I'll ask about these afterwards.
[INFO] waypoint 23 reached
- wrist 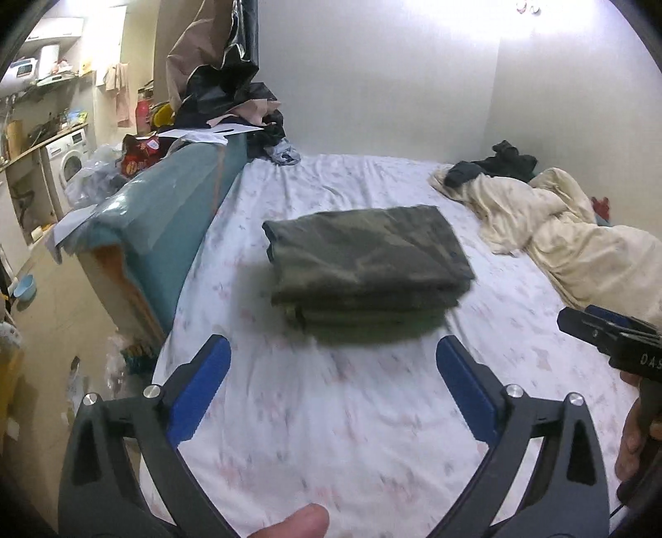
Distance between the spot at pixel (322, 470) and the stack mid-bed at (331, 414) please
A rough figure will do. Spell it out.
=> Eight centimetres
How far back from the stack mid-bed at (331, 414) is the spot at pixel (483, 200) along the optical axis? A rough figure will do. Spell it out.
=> Fifty-five centimetres
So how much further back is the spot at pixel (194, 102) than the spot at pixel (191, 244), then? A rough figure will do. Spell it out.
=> Nineteen centimetres
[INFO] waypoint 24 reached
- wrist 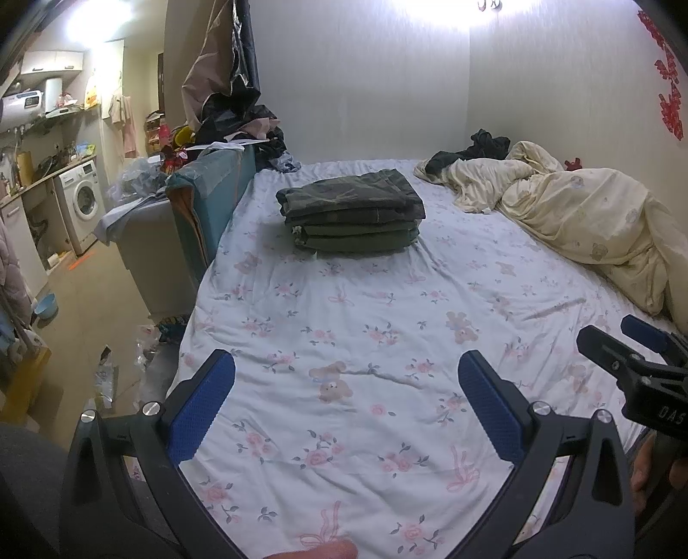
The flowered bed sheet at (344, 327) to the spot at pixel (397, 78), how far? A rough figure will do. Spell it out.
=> One hundred sixty-six centimetres
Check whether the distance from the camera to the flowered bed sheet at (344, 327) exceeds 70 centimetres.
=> No
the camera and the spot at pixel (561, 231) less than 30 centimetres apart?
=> No
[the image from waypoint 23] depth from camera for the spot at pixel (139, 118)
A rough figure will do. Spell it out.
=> Sixty-five centimetres
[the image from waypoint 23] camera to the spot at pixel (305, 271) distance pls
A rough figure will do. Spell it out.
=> Thirty-one centimetres
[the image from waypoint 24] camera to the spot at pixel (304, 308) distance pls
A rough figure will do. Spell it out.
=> Forty-four centimetres
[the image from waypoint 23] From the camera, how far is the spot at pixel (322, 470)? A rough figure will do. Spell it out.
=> Twenty-three centimetres
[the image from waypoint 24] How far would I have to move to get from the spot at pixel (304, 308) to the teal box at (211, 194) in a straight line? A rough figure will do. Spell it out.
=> Thirty-three centimetres
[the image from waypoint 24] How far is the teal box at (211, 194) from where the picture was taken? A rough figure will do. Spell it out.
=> Fifty-one centimetres
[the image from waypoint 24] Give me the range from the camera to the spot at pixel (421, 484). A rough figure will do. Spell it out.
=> Twenty-one centimetres
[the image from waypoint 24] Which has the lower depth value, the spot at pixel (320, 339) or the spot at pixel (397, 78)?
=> The spot at pixel (320, 339)
